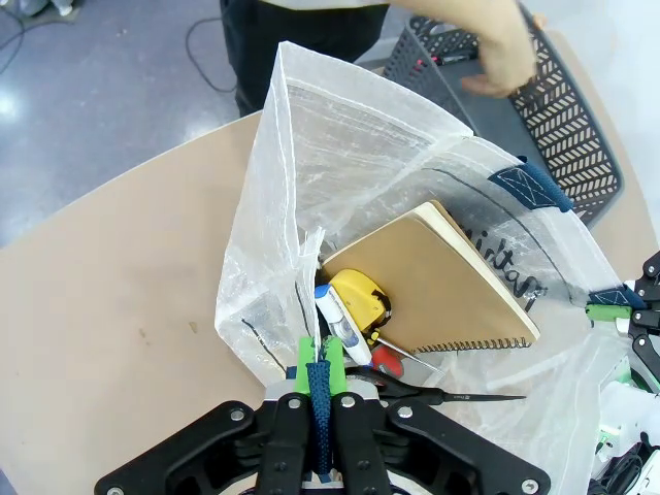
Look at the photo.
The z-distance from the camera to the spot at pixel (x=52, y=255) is 13.6 inches.
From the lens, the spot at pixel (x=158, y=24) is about 49.9 inches away.
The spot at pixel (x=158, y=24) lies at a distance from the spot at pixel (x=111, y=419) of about 61.4 inches.
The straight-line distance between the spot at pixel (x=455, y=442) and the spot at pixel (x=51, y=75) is 71.9 inches.
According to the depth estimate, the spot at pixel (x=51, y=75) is 45.6 inches from the camera.
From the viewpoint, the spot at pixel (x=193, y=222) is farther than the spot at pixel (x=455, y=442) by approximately 11.9 inches.
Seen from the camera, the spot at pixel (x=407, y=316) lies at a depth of 11.7 inches.
